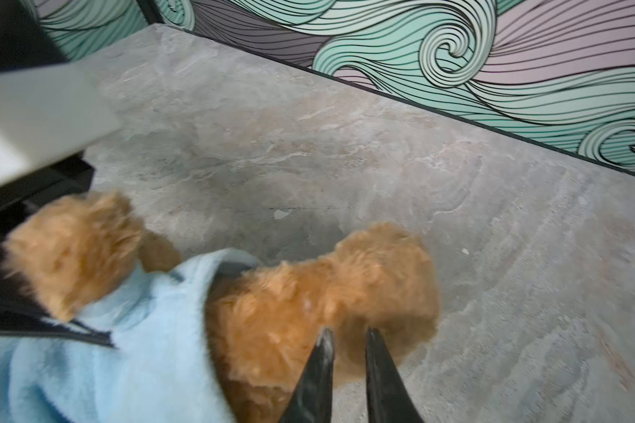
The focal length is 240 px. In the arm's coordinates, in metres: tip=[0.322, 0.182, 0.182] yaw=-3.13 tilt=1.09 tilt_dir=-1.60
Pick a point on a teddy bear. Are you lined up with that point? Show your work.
Teddy bear: at (321, 301)
Where the gripper would land if lowered straight down: (344, 343)
Error right in the image ≈ -0.010 m
Error up in the image ≈ 0.014 m
Image right, in the arm's axes = (cos(yaw), sin(yaw)) = (cos(-3.13), sin(-3.13)) = (-1.000, -0.012)
Image up, in the arm's axes = (-sin(yaw), cos(yaw)) = (0.012, -1.000)
Move = error right · image right + error up · image up = -0.010 · (-1.000, -0.012) + 0.014 · (0.012, -1.000) = (0.010, -0.014) m
New position = tip + move = (0.322, 0.182) + (0.010, -0.014) = (0.332, 0.168) m
Distance to move = √(0.010² + (-0.014)²) = 0.017 m
Lined up (within 0.02 m)? 0.017 < 0.02, so yes
